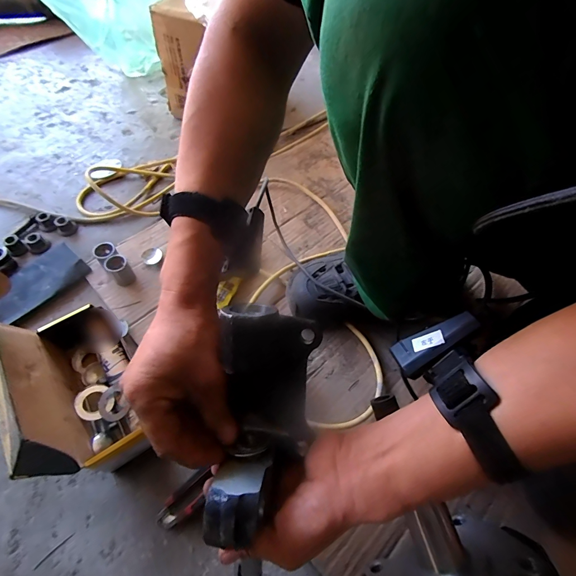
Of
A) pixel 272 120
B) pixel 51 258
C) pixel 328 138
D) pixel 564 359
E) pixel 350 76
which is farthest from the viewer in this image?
pixel 328 138

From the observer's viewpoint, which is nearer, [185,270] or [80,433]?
[185,270]

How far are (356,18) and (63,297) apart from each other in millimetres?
511

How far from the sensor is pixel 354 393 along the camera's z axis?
43.7 centimetres

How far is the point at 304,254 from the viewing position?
560 millimetres

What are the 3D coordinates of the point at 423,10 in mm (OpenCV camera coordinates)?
(53, -108, 134)

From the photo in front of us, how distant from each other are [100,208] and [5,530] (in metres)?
0.457

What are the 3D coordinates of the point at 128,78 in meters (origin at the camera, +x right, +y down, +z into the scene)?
(-0.381, -0.500, 0.817)

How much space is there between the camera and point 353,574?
34.0cm

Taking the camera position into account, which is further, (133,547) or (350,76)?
(133,547)

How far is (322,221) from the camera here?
59.9 cm

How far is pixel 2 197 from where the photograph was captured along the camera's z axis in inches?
23.30

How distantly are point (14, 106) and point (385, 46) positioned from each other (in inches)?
35.89

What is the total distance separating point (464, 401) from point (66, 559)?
0.407 metres

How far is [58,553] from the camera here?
34.4cm

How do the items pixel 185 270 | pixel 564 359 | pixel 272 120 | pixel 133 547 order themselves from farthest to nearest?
1. pixel 133 547
2. pixel 272 120
3. pixel 185 270
4. pixel 564 359

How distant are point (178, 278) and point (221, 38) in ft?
0.613

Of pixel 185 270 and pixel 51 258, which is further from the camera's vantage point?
pixel 51 258

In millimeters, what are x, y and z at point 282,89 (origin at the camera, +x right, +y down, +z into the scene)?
(-5, -174, 300)

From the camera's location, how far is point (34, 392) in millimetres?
342

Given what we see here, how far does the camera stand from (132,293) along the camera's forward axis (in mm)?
502

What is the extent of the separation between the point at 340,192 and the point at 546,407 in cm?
51.7

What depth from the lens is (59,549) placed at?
0.346m
